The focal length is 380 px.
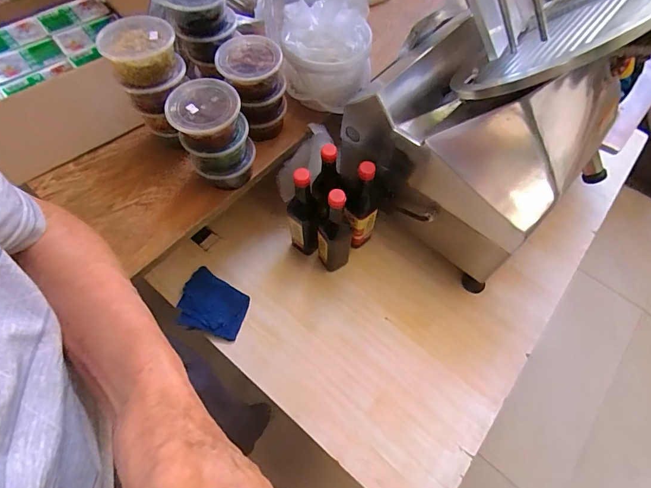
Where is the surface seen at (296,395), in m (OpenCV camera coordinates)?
(-0.056, 0.293, 0.755)

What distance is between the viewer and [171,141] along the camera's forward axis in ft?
2.471

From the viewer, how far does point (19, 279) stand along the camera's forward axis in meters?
0.232

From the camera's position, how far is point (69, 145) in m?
0.940

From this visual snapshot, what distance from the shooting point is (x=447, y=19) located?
79.5cm

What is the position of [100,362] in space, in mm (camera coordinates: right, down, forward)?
(-142, 75, 248)

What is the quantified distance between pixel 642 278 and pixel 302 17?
1822mm

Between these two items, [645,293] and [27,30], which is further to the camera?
[645,293]

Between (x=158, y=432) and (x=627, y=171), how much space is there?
117.2 cm

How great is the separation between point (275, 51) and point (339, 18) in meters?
0.193

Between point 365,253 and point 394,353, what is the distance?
0.229m

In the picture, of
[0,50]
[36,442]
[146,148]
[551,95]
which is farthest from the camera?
[0,50]

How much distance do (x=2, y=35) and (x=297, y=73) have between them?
697 mm

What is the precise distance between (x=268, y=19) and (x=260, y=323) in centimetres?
73.0

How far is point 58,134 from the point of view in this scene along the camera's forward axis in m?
0.932

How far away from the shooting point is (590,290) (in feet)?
4.276

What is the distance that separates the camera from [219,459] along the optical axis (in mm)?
190

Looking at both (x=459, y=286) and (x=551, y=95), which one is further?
(x=459, y=286)

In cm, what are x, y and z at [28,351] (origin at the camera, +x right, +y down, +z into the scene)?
(-17.5, 6.3, 23.1)

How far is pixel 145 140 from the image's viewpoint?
0.775m

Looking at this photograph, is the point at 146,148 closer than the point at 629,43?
No

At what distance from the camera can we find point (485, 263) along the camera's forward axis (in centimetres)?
75.4

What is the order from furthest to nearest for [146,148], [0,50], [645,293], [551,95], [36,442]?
[645,293] > [0,50] > [146,148] > [551,95] > [36,442]
